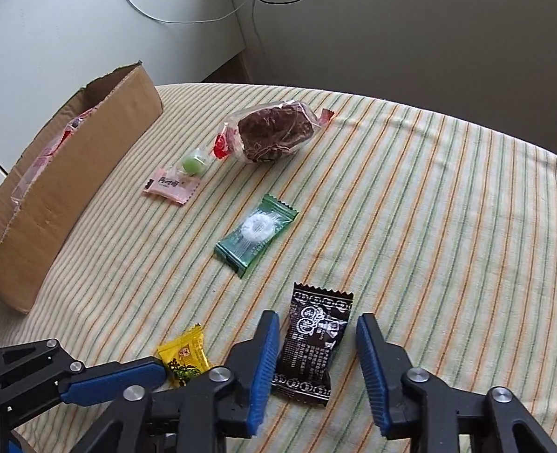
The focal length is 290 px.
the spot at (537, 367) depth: 8.0 centimetres
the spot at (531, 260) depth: 10.8 centimetres
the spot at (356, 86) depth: 59.4 centimetres
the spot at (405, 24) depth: 40.9 centimetres
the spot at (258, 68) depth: 69.9 centimetres
